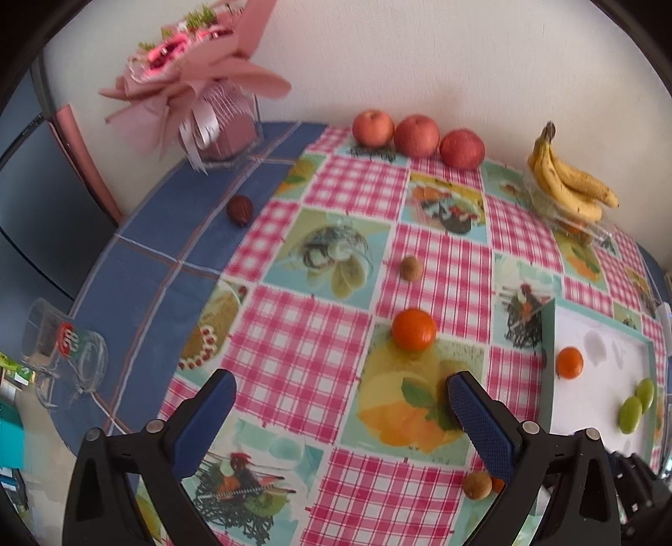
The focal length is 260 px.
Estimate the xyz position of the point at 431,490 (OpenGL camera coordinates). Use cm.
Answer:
(7.7, -16.5, -16.2)

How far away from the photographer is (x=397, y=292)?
0.255 metres

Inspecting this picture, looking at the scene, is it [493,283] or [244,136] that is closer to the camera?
[493,283]

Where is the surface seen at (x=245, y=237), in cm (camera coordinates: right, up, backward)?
(-11.7, 7.2, -29.5)

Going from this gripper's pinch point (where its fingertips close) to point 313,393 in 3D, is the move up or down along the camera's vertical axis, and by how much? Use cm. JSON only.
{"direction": "down", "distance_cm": 4.9}

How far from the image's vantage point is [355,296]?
9.98 inches

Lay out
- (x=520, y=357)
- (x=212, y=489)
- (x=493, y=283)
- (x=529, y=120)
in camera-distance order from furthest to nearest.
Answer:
(x=529, y=120) > (x=493, y=283) > (x=520, y=357) > (x=212, y=489)

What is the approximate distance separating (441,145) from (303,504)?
19.70 inches

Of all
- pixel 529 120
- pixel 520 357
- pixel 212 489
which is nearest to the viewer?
pixel 212 489

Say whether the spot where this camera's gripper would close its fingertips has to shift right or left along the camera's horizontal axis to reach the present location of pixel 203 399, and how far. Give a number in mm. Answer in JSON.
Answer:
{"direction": "left", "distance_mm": 49}

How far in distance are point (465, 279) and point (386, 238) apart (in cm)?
10.2

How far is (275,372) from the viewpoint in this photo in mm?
218

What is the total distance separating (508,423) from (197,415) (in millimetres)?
105

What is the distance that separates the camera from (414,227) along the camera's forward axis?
0.293 metres

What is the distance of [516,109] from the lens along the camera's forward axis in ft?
0.929

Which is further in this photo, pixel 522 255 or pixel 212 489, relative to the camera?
pixel 522 255

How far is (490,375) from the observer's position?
0.688 ft

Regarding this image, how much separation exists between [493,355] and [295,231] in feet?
0.844

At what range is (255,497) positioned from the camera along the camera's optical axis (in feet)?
0.524

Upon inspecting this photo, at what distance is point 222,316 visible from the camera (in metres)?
0.245

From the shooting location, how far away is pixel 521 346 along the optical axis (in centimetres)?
22.1

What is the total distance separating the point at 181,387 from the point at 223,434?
6.4cm

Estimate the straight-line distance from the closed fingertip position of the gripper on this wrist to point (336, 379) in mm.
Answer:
92

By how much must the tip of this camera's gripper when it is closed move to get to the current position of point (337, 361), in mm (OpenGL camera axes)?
(-2, -23, -92)

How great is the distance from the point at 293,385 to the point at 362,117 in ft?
1.332

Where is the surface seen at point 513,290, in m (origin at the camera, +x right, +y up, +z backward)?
(0.202, 0.007, -0.252)

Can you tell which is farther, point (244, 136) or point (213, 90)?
point (244, 136)
